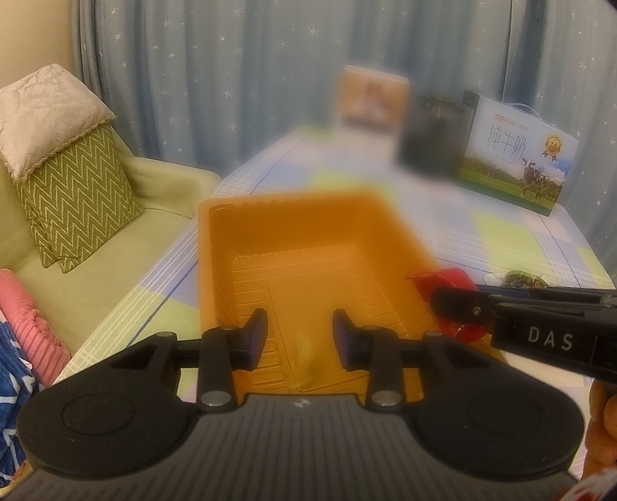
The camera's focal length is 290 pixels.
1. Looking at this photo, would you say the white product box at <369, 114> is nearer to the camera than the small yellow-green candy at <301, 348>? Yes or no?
no
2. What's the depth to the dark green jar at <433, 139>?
In camera coordinates, the dark green jar at <433, 139> has a depth of 50.4 centimetres.
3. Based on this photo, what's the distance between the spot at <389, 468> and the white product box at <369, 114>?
The distance separating the spot at <389, 468> and the white product box at <369, 114> is roughly 57.8 centimetres.
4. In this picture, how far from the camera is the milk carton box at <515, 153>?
The distance from the camera to the milk carton box at <515, 153> is 46.9 centimetres.
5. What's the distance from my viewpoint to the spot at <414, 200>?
The z-distance from the camera to the spot at <414, 200> is 47.9 centimetres.
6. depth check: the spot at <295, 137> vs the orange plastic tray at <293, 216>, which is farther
In this photo, of the spot at <295, 137> and the orange plastic tray at <293, 216>, the more distant one is the spot at <295, 137>.
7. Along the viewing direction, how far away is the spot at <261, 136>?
The spot at <261, 136> is at a depth of 86.5 centimetres.
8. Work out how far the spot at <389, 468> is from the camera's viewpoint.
As far as I can tell, the spot at <389, 468> is 4.0 centimetres from the camera.
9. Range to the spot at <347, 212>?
The range from the camera to the spot at <347, 212> is 35.0 centimetres.
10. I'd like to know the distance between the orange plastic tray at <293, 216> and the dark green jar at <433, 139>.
The 3D distance between the orange plastic tray at <293, 216> and the dark green jar at <433, 139> comes to 36.2 centimetres.
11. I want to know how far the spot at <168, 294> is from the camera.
The distance from the camera to the spot at <168, 294> is 28.2 centimetres.
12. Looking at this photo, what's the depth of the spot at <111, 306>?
The camera is separated from the spot at <111, 306> by 62.0 centimetres.
